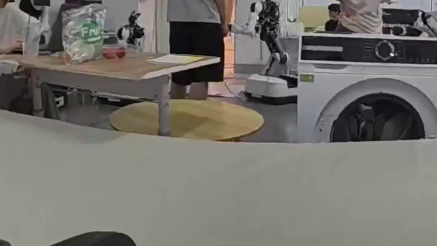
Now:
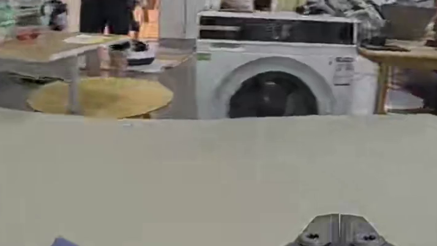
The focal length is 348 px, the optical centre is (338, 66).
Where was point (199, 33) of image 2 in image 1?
[300, 55]
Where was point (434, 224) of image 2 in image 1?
out of view
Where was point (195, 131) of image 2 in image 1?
[311, 155]
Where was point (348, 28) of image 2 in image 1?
out of view
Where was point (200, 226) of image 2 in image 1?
out of view
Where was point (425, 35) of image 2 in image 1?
out of view
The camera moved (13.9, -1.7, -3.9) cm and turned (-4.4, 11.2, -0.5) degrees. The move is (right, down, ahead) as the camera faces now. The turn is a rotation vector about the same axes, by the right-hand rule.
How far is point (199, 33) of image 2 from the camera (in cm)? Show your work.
Same point in image 1: (300, 55)
Lens distortion: too large to triangulate
Depth ≈ 117.3 cm
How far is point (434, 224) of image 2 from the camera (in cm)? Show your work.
Same point in image 1: out of view, so can't triangulate
Depth ≈ 48.5 cm
